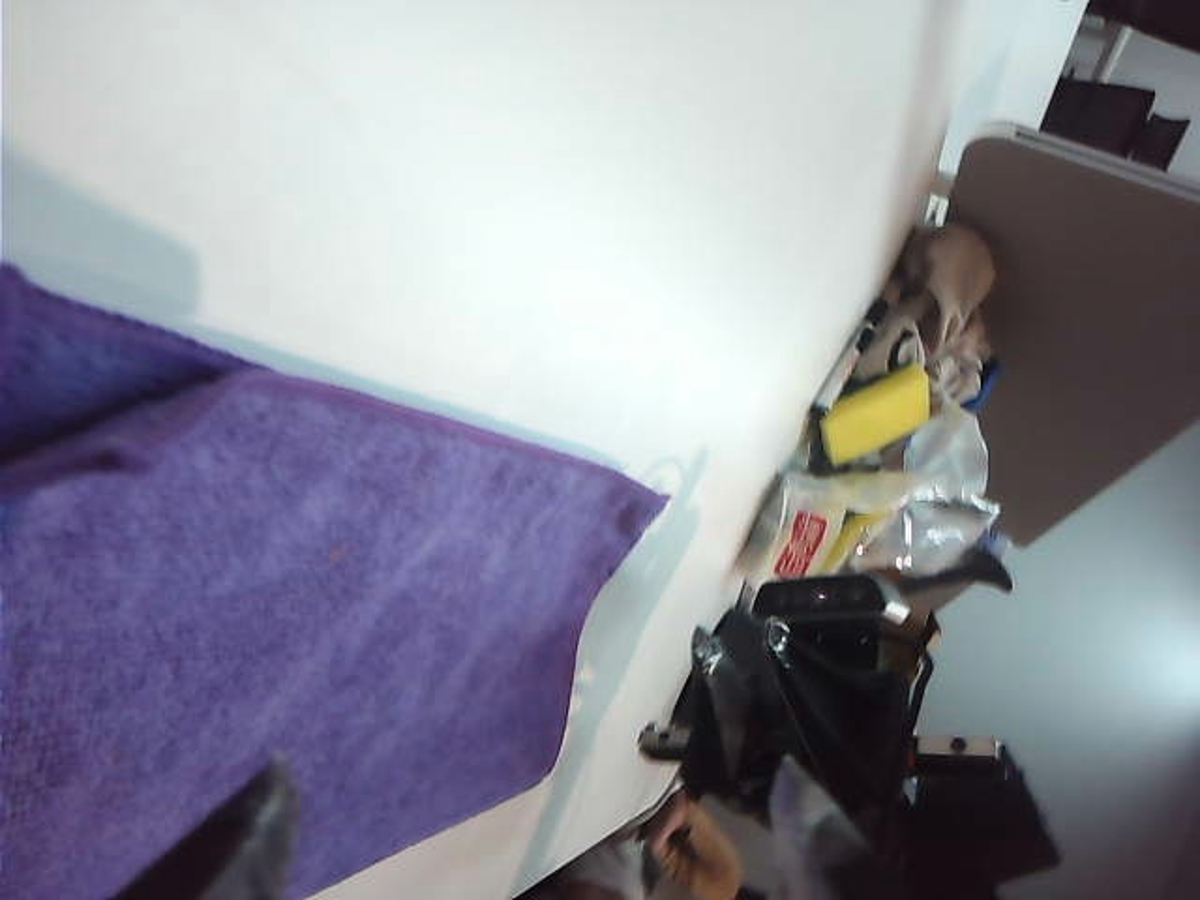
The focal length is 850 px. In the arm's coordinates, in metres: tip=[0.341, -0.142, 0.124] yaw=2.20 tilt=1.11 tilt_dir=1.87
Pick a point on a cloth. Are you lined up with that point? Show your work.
Cloth: at (259, 563)
Spot straight below the gripper: (30, 508)
Error right in the picture: about 0.028 m
Error up in the picture: about -0.045 m
Picture right, in the arm's axes = (cos(yaw), sin(yaw)) = (cos(2.20), sin(2.20)) = (-0.589, 0.808)
Picture up, in the arm's axes = (-sin(yaw), cos(yaw)) = (-0.808, -0.589)
Move = error right * picture right + error up * picture up = 0.028 * (-0.589, 0.808) + (-0.045) * (-0.808, -0.589) = (0.020, 0.049) m
Goal = tip + move = (0.341, -0.142) + (0.020, 0.049) = (0.361, -0.093) m
Distance to move = sqrt(0.020^2 + 0.049^2) = 0.053 m
Lined up (within 0.02 m)? 0.053 >= 0.02, so no
